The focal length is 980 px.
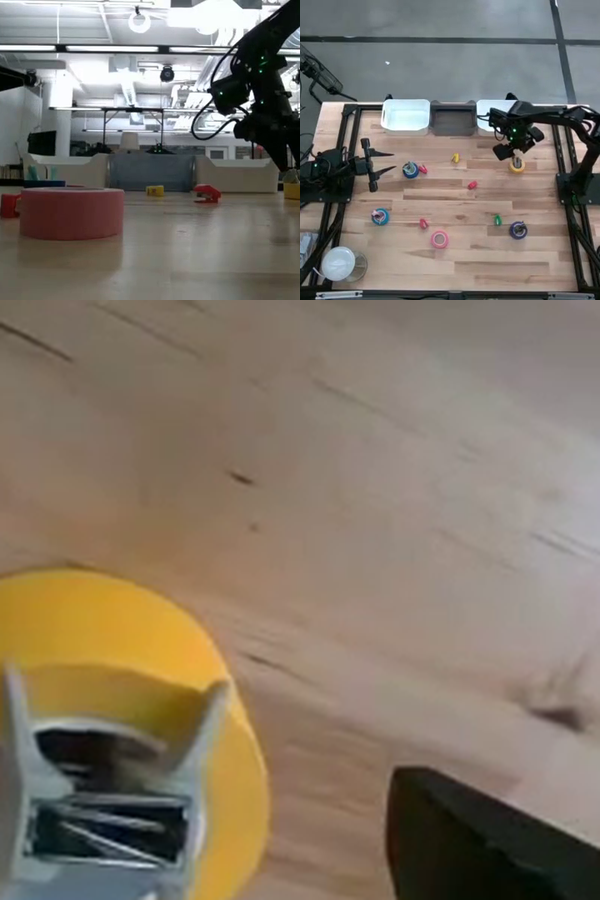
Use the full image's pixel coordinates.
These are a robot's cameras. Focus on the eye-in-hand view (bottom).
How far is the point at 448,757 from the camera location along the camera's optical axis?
0.601 feet

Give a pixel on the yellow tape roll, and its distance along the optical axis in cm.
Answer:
(70, 760), 13.0 cm

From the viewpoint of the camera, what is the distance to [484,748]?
18.4 cm

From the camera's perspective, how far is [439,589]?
16.2 centimetres

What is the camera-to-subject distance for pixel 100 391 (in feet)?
0.422

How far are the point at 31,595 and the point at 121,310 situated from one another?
0.041m

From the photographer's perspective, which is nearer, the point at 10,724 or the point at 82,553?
the point at 10,724

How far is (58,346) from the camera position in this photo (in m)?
0.124

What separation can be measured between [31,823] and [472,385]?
8.6cm

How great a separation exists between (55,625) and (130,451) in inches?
1.04

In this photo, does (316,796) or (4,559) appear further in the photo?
(316,796)

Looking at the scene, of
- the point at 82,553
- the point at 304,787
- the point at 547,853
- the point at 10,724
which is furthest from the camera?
the point at 304,787

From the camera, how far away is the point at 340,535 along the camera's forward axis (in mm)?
151

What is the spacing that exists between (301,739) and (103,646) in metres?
0.052

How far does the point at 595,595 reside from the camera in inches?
6.77

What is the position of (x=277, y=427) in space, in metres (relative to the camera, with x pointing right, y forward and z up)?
(-0.004, 0.139, 0.024)

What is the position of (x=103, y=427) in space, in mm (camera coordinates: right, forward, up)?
(-27, 131, 24)

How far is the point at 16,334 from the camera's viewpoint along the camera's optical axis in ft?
0.398
